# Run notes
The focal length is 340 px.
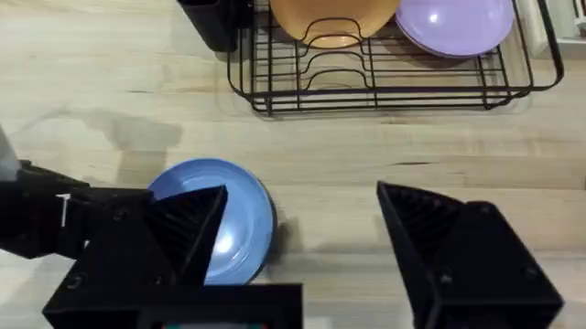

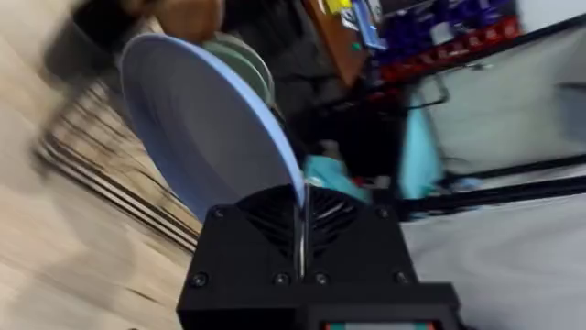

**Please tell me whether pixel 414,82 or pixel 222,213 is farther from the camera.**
Pixel 414,82

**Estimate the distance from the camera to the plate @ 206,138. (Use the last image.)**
Approximately 23.0 centimeters

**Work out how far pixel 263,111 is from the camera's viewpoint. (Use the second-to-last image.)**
Approximately 47.9 centimeters

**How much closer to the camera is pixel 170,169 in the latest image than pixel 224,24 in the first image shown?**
16.3 centimeters

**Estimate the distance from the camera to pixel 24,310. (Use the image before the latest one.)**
Approximately 41.3 centimeters

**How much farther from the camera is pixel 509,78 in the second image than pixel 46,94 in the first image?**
200.4 centimeters

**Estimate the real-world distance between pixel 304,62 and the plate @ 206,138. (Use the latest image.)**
Approximately 297.7 centimeters

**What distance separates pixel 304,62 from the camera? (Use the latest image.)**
Approximately 307.2 centimeters

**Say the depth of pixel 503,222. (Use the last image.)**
Approximately 141.1 centimeters

